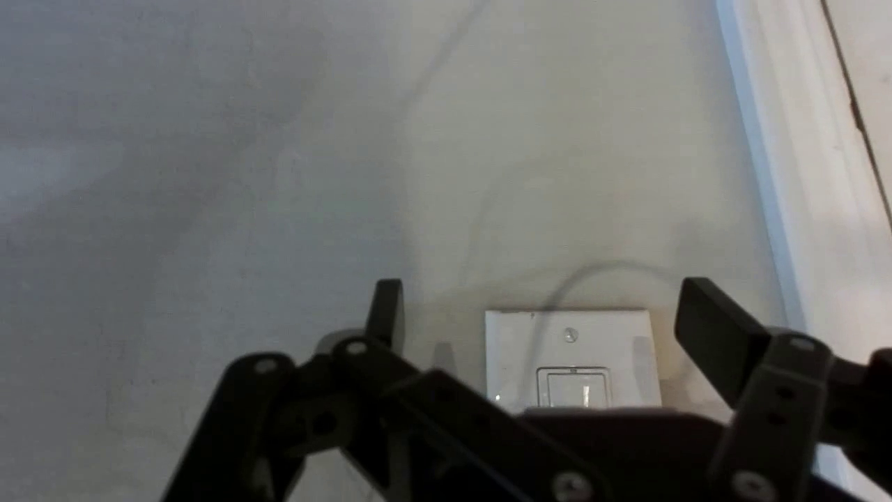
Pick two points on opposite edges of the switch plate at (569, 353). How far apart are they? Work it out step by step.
True span: about 8.0 cm
Opposite edges: (486, 360), (655, 356)
Span in pixels = sqrt((655 - 486)^2 + (360 - 356)^2) = 169 px
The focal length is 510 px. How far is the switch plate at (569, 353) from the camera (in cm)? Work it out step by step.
Distance from the camera = focal length * true span / span in pixels = 510 * 8.0 / 169 = 24.1 cm
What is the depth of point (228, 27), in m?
0.309
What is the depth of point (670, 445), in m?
0.089
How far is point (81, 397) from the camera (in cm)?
24.9
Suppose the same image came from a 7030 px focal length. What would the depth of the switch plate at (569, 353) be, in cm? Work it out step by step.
Distance from the camera = focal length * true span / span in pixels = 7030 * 8.0 / 169 = 332.8 cm
